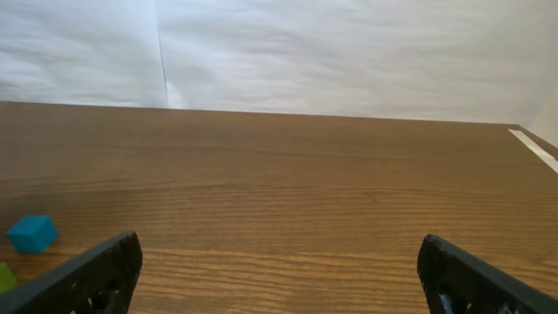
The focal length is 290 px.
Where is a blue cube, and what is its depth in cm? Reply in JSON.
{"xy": [32, 233], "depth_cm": 28.9}
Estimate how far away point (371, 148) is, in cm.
52.9
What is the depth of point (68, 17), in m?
0.533
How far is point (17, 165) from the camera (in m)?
0.426
